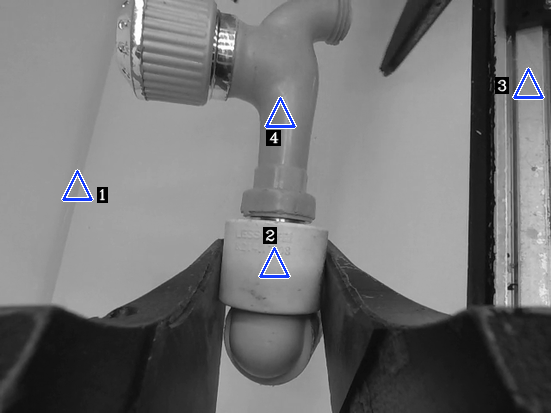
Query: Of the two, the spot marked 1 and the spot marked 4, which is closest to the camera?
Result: The spot marked 4
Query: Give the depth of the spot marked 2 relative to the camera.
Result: About 10.8 centimetres
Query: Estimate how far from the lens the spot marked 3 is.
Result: About 32.9 centimetres
